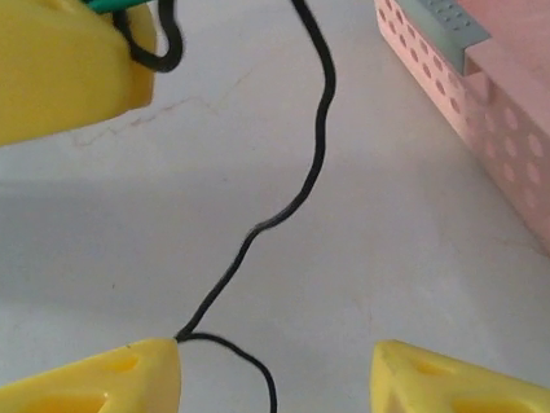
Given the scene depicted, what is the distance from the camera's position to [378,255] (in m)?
0.224

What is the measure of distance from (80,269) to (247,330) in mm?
102

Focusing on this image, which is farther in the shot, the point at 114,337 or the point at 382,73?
the point at 382,73

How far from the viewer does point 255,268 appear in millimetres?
237

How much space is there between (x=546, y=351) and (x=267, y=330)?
105 millimetres

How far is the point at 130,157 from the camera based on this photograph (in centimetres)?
31.0

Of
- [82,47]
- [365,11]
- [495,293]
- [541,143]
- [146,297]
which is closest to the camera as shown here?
[82,47]

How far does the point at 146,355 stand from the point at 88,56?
0.050m

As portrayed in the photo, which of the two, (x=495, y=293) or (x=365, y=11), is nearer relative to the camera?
(x=495, y=293)

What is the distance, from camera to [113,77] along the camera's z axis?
0.086 m

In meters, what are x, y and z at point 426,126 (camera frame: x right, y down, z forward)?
(0.078, -0.041, 0.261)

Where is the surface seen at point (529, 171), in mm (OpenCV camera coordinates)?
(92, -13, 182)

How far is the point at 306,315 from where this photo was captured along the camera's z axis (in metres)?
0.216

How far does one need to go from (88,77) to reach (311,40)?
26.9 centimetres

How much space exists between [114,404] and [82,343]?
0.609ft

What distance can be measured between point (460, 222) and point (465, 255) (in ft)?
0.055

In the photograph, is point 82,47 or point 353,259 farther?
point 353,259

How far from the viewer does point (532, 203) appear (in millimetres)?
194

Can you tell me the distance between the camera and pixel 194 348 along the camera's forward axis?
0.723 feet

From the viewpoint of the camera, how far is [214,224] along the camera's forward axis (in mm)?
260

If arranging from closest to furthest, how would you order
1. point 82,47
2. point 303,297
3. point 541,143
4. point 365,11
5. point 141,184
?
point 82,47 < point 541,143 < point 303,297 < point 141,184 < point 365,11

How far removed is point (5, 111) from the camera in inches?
3.29

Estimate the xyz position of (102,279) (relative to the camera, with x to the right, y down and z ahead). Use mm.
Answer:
(-87, 36, 257)
